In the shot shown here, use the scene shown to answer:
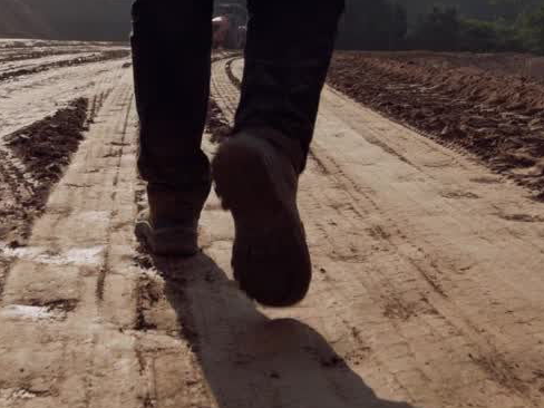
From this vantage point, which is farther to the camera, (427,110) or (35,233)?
(427,110)

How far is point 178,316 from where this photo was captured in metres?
1.67

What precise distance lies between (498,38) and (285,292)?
5611 cm

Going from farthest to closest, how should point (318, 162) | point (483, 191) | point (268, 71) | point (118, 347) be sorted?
point (318, 162)
point (483, 191)
point (268, 71)
point (118, 347)

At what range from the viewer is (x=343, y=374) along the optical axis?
56.1 inches

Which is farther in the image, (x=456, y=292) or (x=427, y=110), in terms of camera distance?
(x=427, y=110)

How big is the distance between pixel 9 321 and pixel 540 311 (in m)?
1.09

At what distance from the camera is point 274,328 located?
163 cm

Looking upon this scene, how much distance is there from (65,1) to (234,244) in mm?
51501

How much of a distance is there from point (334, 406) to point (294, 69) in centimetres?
80

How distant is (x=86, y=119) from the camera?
471 centimetres

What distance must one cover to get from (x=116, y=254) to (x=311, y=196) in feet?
3.24

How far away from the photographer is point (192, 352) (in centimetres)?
149

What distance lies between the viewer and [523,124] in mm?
5221

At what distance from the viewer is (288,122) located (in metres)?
1.74

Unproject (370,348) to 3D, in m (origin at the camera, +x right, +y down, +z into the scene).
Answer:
(0.18, 0.27, 1.54)

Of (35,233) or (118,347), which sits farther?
(35,233)

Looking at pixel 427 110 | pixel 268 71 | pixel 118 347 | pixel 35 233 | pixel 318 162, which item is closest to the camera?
pixel 118 347

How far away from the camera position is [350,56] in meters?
21.1

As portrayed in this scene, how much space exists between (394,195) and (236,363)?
1.57 m

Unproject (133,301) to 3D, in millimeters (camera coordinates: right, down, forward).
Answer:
(-302, 209, 1724)

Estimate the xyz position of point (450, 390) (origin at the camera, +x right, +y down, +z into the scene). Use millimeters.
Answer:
(296, 308, 1374)

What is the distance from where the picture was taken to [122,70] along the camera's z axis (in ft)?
31.7
